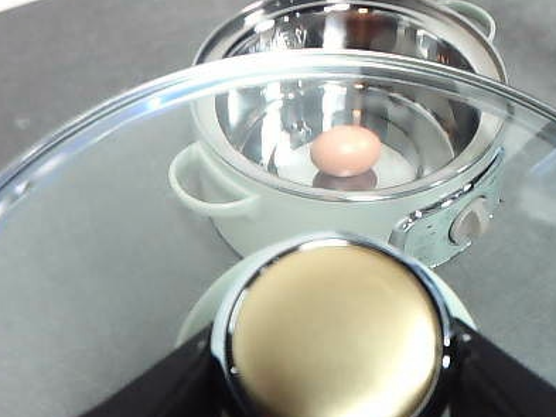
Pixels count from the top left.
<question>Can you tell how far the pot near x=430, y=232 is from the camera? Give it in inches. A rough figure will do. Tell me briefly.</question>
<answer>I'd say 17 inches.</answer>
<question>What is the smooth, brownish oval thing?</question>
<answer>It's an egg.</answer>
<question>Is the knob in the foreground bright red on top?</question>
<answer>No, it's gold.</answer>
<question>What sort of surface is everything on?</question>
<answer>A plain dark gray surface.</answer>
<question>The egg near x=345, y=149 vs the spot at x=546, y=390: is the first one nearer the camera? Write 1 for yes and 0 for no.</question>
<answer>0</answer>
